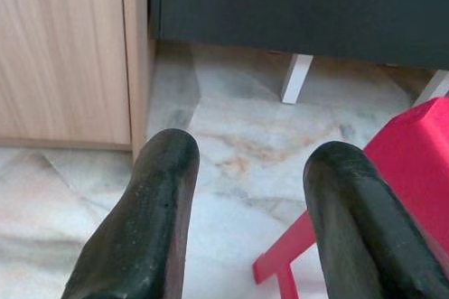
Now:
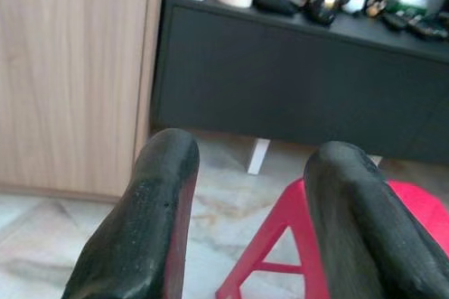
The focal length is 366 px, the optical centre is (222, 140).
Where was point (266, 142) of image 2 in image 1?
[307, 61]
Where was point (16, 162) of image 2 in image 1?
out of view
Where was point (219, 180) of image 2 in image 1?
[246, 113]
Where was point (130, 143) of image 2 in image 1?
[119, 68]
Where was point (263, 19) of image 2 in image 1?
out of view
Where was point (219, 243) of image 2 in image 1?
[252, 196]
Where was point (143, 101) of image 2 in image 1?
out of view
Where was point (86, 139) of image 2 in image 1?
[54, 66]
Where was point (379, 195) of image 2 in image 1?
on the gripper
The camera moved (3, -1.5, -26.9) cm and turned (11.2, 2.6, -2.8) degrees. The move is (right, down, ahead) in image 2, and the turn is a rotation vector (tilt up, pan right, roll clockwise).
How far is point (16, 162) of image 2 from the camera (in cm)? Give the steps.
Same point in image 1: out of view, so can't triangulate
Depth ≈ 85.9 cm
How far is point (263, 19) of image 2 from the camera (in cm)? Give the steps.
Same point in image 1: out of view, so can't triangulate
Depth ≈ 85.7 cm
